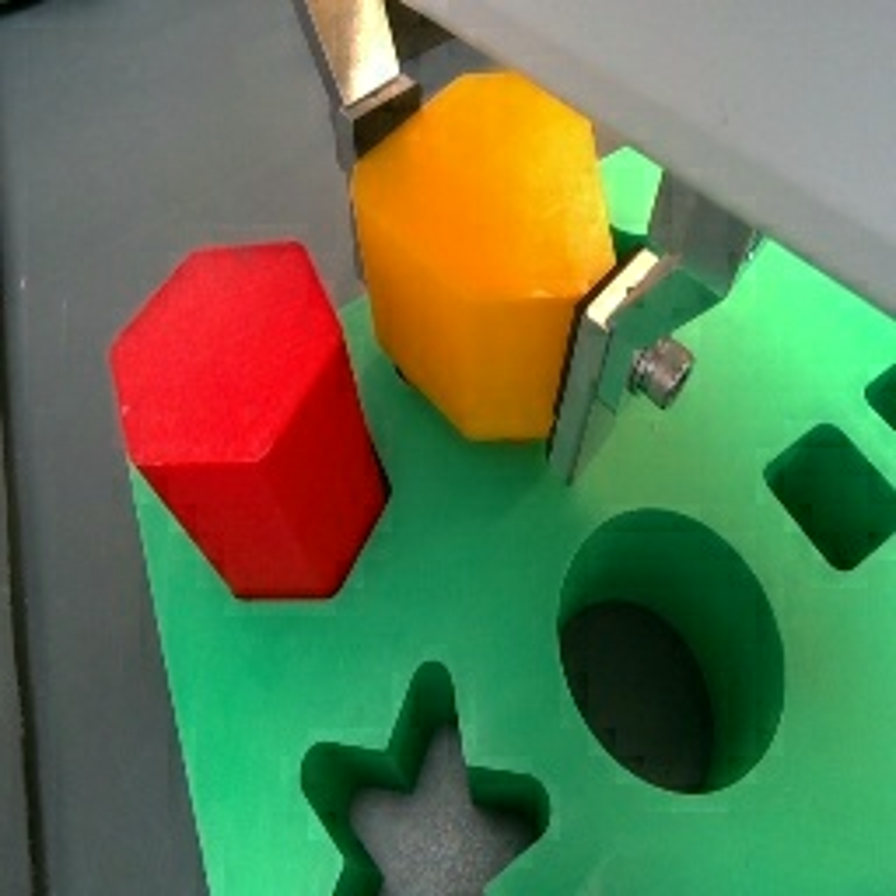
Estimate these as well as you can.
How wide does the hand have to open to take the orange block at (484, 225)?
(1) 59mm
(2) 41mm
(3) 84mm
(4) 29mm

1

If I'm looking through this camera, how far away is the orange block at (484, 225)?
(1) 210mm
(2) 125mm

2

